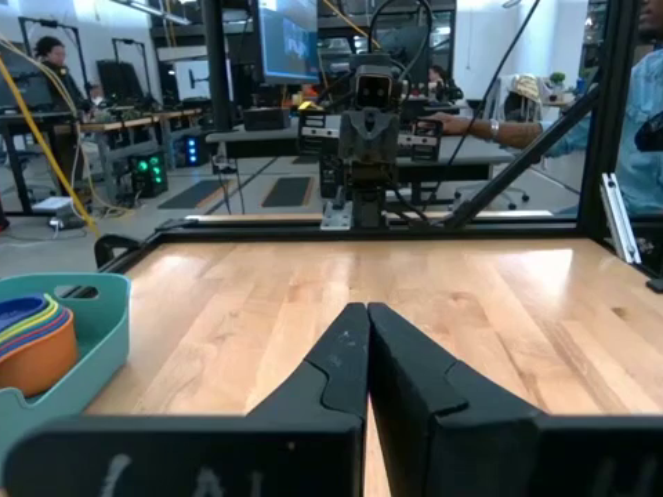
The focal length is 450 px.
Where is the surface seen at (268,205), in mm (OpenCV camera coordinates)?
(-539, -371, 3828)

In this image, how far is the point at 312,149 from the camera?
58.6cm

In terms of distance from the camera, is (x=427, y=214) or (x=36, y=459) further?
(x=427, y=214)

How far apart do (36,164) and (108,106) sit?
3.081 ft

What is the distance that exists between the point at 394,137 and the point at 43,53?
4.488m

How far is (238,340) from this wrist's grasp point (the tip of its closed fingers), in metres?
0.377

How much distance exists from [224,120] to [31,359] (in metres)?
0.928

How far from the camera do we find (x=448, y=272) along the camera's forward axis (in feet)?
2.001

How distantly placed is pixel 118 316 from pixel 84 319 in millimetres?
37

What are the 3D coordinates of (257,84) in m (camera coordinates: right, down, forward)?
(-0.185, -0.409, 1.118)

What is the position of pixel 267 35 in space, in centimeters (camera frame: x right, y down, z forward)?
(-15.1, -50.1, 104.9)

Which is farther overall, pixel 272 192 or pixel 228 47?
pixel 272 192

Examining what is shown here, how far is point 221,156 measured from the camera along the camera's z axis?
1.211 metres

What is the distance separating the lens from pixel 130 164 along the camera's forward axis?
4727 millimetres

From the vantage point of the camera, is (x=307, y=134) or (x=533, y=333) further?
(x=307, y=134)

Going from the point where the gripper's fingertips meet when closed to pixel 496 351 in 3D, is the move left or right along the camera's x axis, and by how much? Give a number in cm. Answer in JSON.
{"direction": "right", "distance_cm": 14.8}

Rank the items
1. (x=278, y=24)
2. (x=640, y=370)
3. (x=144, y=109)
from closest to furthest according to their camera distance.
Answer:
(x=640, y=370) < (x=278, y=24) < (x=144, y=109)

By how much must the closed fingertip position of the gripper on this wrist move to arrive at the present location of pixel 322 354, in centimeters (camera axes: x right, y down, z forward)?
(-1.0, -0.2, -3.2)

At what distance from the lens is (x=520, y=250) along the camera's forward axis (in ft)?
2.235

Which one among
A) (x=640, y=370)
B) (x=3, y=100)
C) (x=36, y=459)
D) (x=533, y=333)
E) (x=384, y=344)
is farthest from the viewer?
(x=3, y=100)

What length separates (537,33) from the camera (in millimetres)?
4582

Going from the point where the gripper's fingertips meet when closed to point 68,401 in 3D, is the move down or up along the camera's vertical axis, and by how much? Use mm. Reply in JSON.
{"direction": "down", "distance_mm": 95}

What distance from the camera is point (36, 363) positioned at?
0.364 m

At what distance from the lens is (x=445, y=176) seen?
44.05 inches

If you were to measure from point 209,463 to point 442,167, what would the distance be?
1.123 meters

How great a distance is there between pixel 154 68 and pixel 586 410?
5.885 meters

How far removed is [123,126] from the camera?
454.4 centimetres
